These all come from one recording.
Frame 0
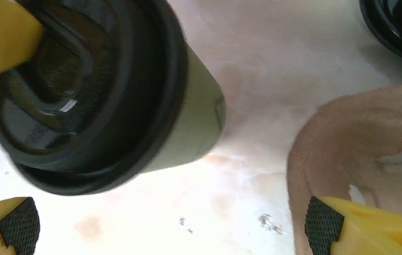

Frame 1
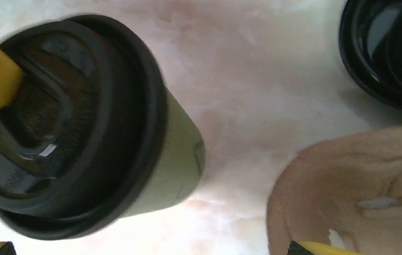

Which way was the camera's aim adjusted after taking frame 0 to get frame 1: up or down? Up
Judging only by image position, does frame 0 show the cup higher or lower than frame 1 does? Higher
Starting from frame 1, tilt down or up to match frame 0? Down
